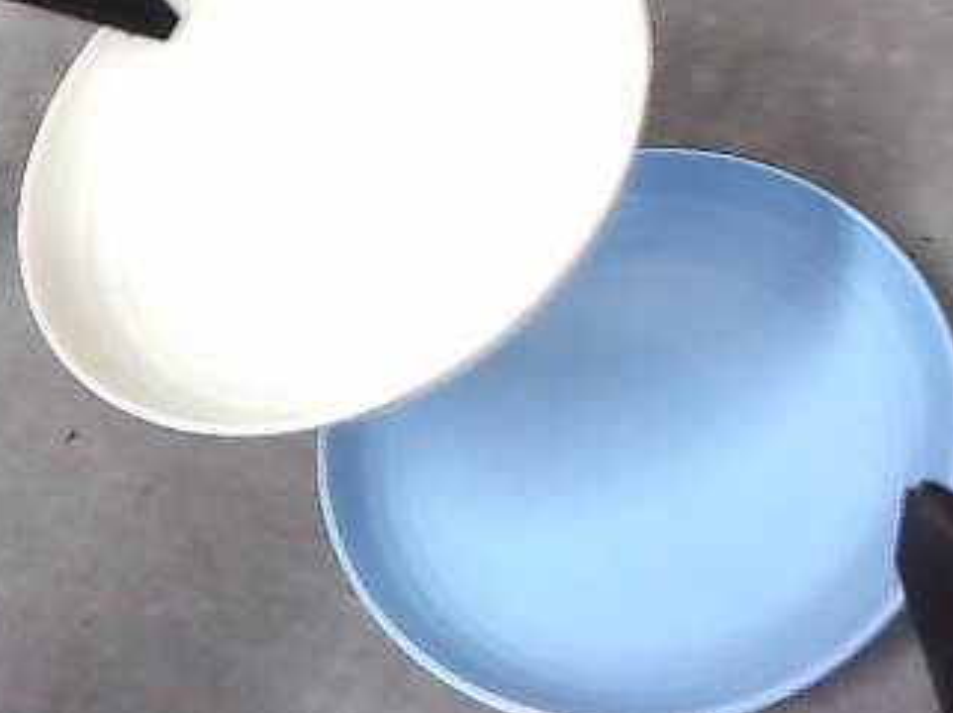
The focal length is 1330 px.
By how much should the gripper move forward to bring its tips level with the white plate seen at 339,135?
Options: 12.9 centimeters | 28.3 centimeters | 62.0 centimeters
28.3 centimeters
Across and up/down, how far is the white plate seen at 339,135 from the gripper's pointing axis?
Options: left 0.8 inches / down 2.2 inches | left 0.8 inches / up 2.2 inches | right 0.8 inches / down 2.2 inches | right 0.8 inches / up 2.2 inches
left 0.8 inches / down 2.2 inches
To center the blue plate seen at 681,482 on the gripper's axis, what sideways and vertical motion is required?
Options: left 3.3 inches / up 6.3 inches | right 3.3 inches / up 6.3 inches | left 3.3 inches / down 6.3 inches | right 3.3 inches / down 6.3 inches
right 3.3 inches / down 6.3 inches
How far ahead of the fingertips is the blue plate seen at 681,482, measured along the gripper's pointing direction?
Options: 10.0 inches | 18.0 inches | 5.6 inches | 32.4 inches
10.0 inches
